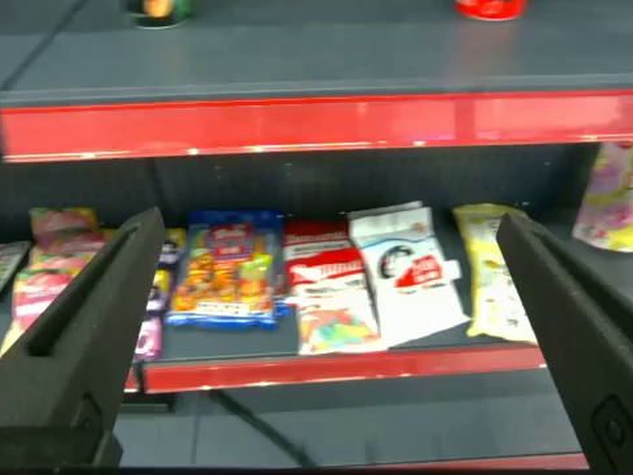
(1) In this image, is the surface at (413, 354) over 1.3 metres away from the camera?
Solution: no
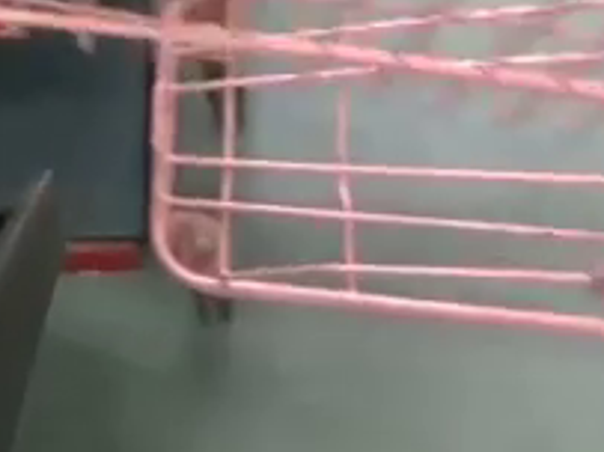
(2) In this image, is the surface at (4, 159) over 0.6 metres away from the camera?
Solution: yes
